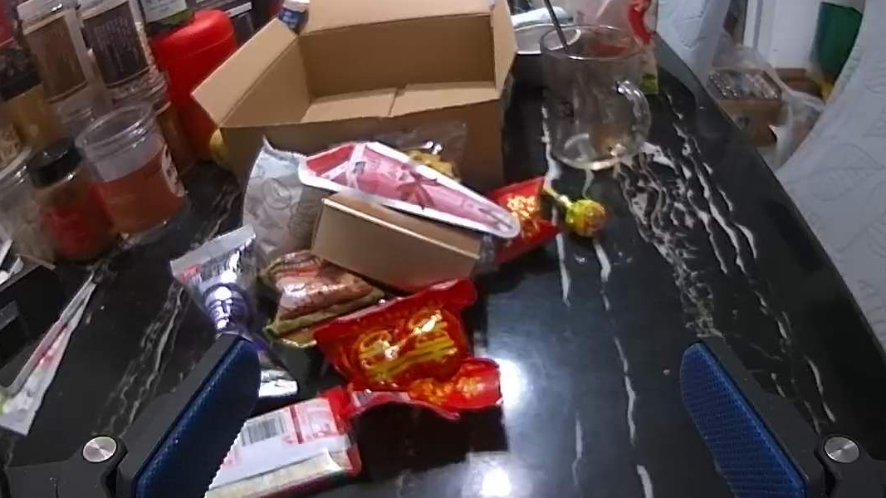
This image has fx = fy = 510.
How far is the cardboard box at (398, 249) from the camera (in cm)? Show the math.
Physical size ≈ 9.8 cm
Opposite edges: (317, 224), (472, 272)
Apparent size = √((472 − 317)² + (272 − 224)²) = 162 px
Distance from the camera = focal length × physical size ÷ apparent size = 510 × 9.8 ÷ 162 = 30.9 cm
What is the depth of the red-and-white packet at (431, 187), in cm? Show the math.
Physical size ≈ 14.1 cm
Opposite edges: (310, 155), (505, 208)
Apparent size = √((505 − 310)² + (208 − 155)²) = 202 px
Distance from the camera = focal length × physical size ÷ apparent size = 510 × 14.1 ÷ 202 = 35.6 cm
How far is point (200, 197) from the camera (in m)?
0.464
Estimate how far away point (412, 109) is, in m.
0.558
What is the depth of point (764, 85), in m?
1.694
